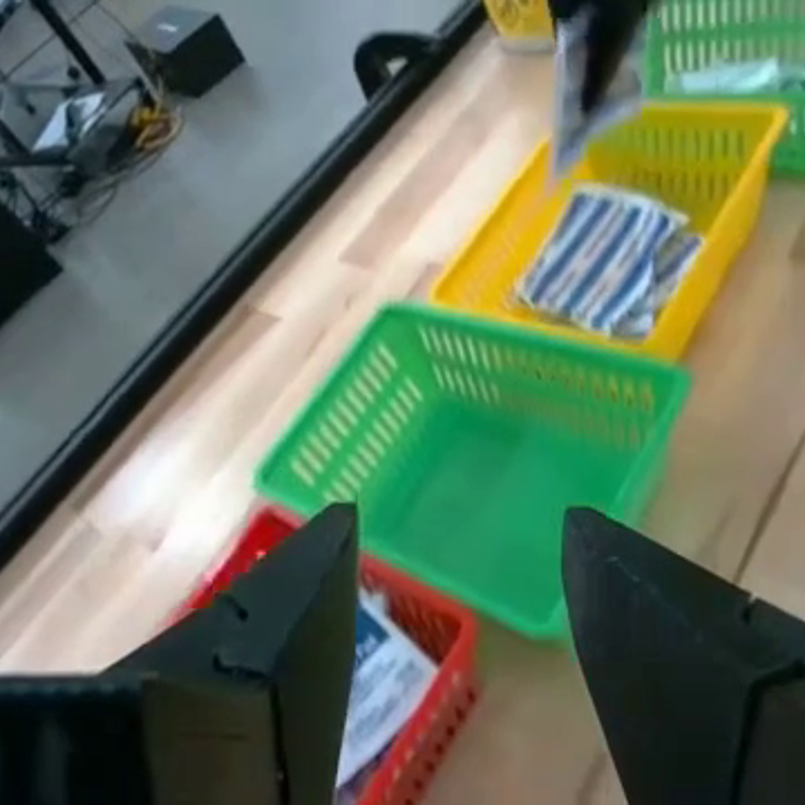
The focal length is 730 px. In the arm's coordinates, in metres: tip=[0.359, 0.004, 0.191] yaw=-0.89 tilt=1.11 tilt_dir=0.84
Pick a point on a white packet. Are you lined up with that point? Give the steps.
White packet: at (578, 130)
Going straight down, the gripper lands: below the picture
Gap right in the picture: about 0.043 m
Gap up in the picture: about 0.196 m
Picture right, in the arm's axes = (cos(yaw), sin(yaw)) = (cos(-0.89), sin(-0.89)) = (0.629, -0.777)
Picture up, in the arm's axes = (-sin(yaw), cos(yaw)) = (0.777, 0.629)
Move = gap right * picture right + gap up * picture up = 0.043 * (0.629, -0.777) + 0.196 * (0.777, 0.629) = (0.179, 0.090) m
New position = tip + move = (0.359, 0.004) + (0.179, 0.090) = (0.538, 0.094) m
Distance to move = sqrt(0.179^2 + 0.090^2) = 0.200 m
Lined up (within 0.02 m)? 0.200 >= 0.02, so no
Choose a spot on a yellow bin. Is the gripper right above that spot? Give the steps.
Yellow bin: at (692, 148)
Going straight down, the gripper lands: below the picture
Gap right in the picture: about 0.104 m
Gap up in the picture: about 0.281 m
Picture right, in the arm's axes = (cos(yaw), sin(yaw)) = (cos(-0.89), sin(-0.89)) = (0.629, -0.777)
Picture up, in the arm's axes = (-sin(yaw), cos(yaw)) = (0.777, 0.629)
Move = gap right * picture right + gap up * picture up = 0.104 * (0.629, -0.777) + 0.281 * (0.777, 0.629) = (0.284, 0.096) m
New position = tip + move = (0.359, 0.004) + (0.284, 0.096) = (0.643, 0.100) m
Distance to move = sqrt(0.284^2 + 0.096^2) = 0.300 m
Lined up (within 0.02 m)? 0.300 >= 0.02, so no
